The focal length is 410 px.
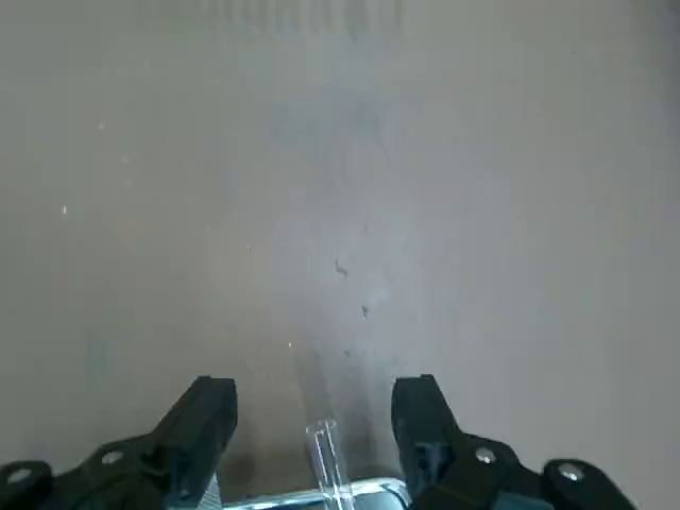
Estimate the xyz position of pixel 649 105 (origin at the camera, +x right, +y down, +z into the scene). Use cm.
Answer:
(25.5, -12.8, 33.9)

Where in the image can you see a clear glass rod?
(324, 457)

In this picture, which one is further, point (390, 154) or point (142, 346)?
point (390, 154)

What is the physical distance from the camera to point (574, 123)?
33.3 centimetres

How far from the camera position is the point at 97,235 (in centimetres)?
30.2

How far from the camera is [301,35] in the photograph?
1.136 feet

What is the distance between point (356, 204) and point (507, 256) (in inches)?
4.69

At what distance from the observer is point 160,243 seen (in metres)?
0.30

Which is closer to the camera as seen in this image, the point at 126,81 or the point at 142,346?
the point at 142,346

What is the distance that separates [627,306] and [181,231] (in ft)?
1.09

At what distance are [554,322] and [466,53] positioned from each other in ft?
0.76

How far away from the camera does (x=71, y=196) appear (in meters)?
0.31

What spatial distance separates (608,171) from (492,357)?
0.18 metres

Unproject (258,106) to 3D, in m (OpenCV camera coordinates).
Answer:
(-0.068, -0.123, 0.330)

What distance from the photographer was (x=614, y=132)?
13.08 inches

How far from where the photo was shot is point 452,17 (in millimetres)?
354

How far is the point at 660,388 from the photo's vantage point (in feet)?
0.94

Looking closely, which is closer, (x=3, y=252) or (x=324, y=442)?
(x=324, y=442)
